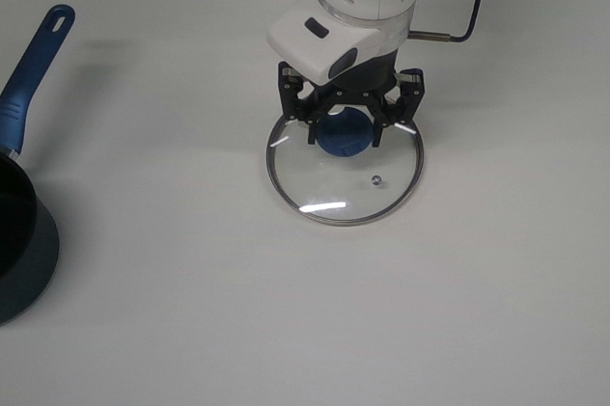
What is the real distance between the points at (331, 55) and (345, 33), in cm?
2.2
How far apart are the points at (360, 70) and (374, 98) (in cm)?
6.6
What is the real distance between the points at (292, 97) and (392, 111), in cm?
10.5
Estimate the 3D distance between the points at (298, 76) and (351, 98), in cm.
5.6
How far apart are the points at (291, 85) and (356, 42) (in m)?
0.131
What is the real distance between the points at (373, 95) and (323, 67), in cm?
13.2
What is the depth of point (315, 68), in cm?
69.3
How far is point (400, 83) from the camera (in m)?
0.830
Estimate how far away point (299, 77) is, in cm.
81.1
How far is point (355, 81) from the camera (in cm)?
77.2
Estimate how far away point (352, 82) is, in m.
0.774
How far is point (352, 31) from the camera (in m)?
0.700
